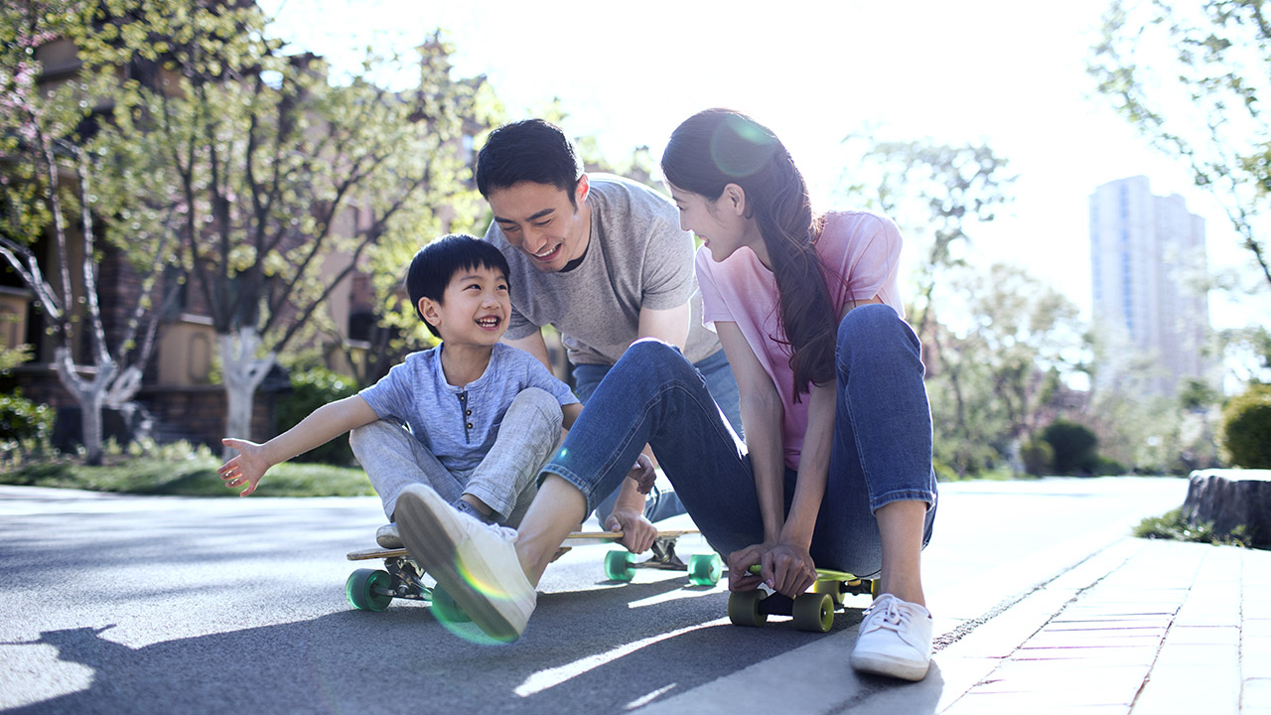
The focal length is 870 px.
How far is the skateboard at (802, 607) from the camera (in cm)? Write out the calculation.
Edge pixels: (728, 613), (879, 582)
Physical size ≈ 38.9 cm
Apparent size = √((879 - 728)² + (613 - 582)²) = 154 px
Distance from the camera = focal length × physical size / apparent size = 870 × 38.9 / 154 = 219.8 cm
